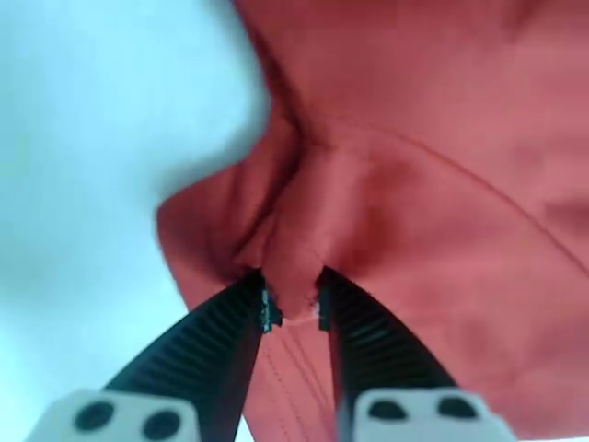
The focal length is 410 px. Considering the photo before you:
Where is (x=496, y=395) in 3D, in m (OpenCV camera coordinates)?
(0.067, 0.061, 0.145)

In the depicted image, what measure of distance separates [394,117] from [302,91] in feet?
0.083

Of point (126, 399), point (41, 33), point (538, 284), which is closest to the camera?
point (126, 399)

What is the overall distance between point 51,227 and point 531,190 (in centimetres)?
13.9

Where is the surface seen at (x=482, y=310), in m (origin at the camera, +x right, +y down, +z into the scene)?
(0.058, 0.029, 0.135)

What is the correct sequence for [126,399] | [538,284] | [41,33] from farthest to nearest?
[538,284]
[41,33]
[126,399]

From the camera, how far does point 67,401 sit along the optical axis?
0.240 feet

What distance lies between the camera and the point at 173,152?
0.375 ft

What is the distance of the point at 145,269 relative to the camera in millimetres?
128

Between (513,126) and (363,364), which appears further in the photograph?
(513,126)

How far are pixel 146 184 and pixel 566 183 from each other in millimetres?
118

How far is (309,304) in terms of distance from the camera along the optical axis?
12.5 centimetres

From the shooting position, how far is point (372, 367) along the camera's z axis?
87 millimetres

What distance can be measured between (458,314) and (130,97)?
4.63 inches

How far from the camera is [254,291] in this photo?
0.382 ft

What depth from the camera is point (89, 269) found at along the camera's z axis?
12.8 cm

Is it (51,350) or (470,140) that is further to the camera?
(51,350)

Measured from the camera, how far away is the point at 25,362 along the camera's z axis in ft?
0.465

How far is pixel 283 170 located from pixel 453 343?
82 millimetres

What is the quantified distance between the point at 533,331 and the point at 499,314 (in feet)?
0.044

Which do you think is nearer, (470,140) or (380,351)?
(380,351)

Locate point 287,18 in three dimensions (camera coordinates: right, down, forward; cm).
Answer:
(-0.4, -4.9, 10.0)

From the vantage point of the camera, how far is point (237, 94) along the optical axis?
0.109 meters
